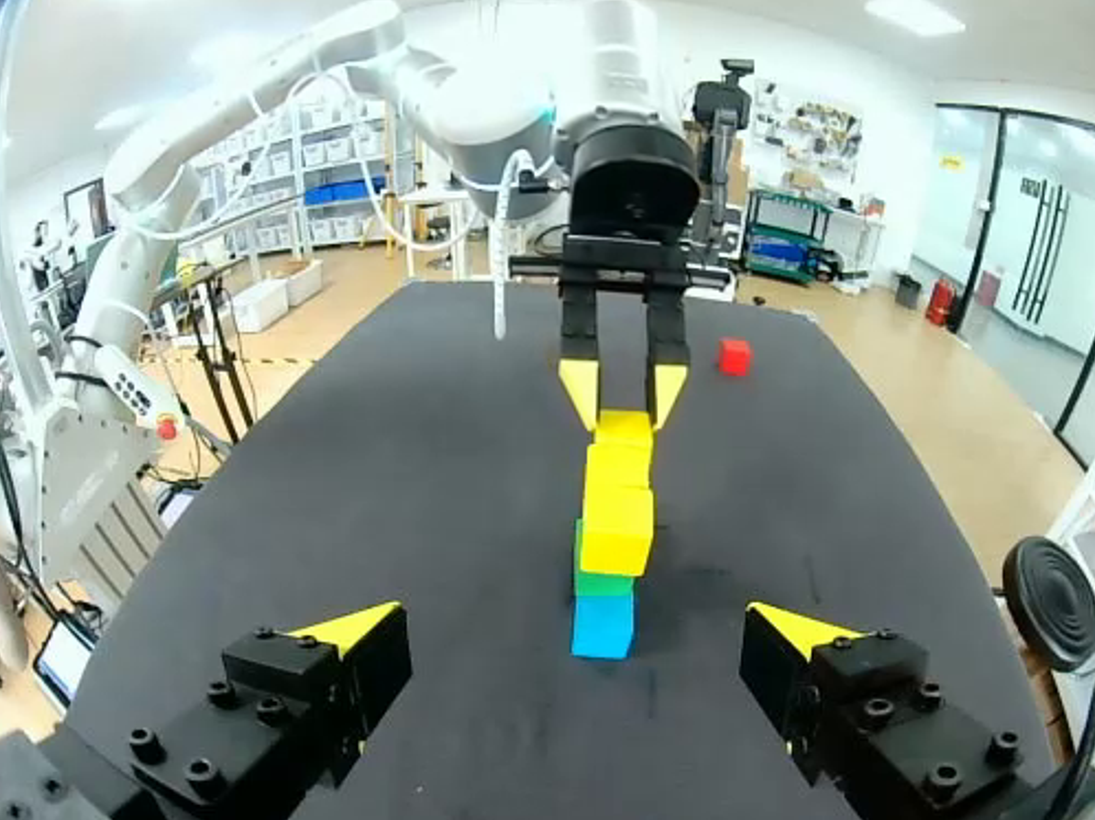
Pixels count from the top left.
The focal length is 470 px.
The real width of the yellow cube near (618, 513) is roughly 0.030 m.
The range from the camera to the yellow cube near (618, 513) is 0.206 m.
